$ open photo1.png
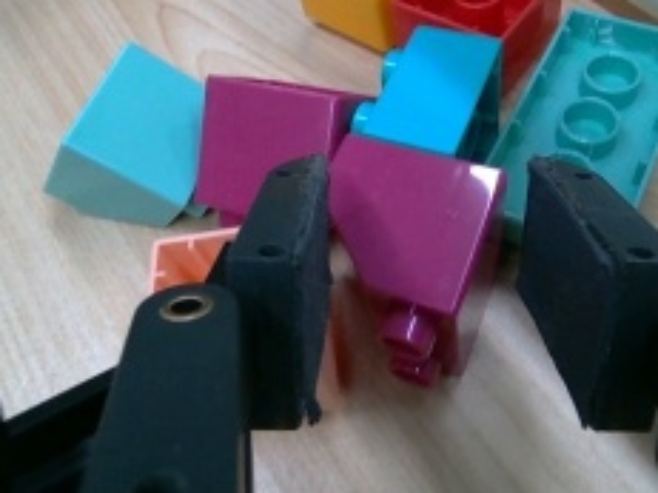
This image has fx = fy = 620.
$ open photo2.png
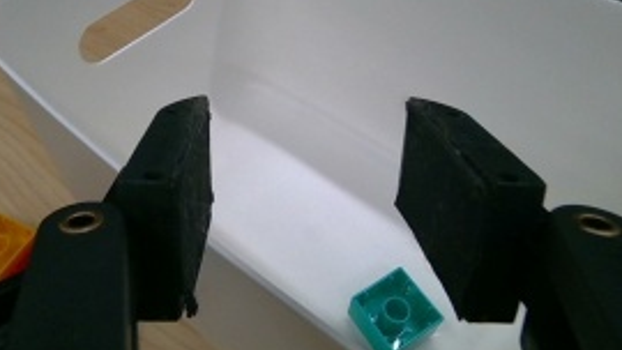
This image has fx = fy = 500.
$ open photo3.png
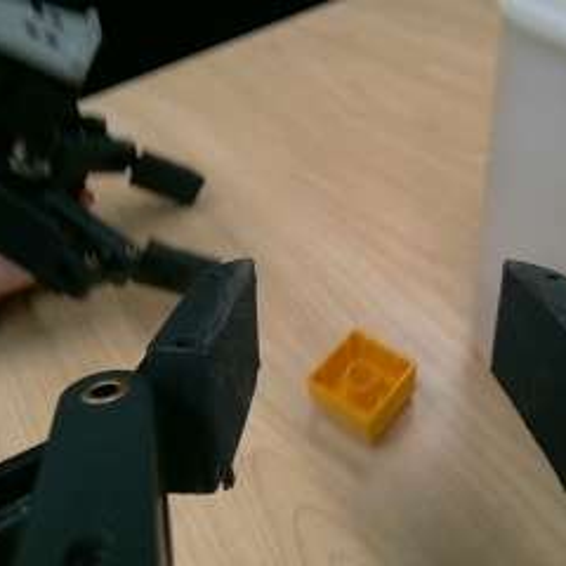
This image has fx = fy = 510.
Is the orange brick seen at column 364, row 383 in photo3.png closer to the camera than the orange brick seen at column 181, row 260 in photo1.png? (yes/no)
No
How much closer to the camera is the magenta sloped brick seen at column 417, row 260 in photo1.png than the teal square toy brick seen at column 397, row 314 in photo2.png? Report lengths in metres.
0.158
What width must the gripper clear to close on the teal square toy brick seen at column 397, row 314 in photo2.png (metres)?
0.035
